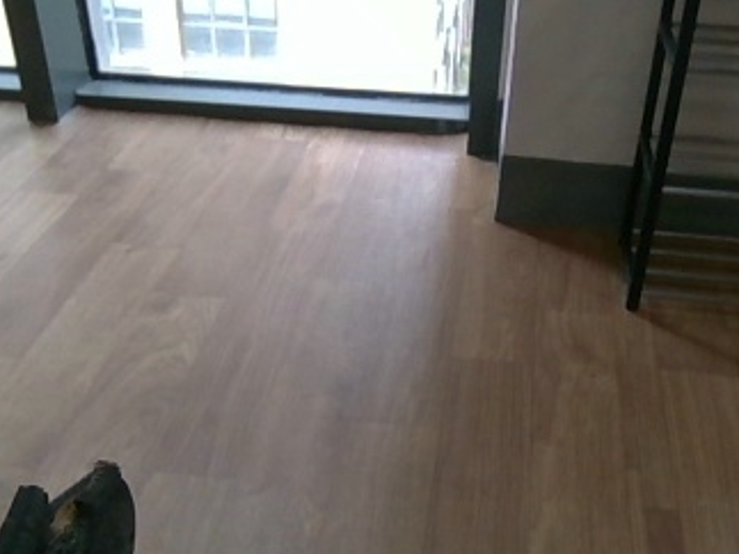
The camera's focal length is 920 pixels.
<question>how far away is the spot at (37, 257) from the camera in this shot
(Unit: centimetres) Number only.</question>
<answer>131.6</answer>
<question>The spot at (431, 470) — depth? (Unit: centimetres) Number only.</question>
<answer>93.0</answer>
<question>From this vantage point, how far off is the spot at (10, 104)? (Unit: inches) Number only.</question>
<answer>70.4</answer>
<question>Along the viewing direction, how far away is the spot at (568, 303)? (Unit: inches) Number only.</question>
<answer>46.7</answer>
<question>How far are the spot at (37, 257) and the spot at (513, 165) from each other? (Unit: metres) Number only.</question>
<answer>0.695</answer>
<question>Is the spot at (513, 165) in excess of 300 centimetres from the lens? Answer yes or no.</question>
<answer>no</answer>
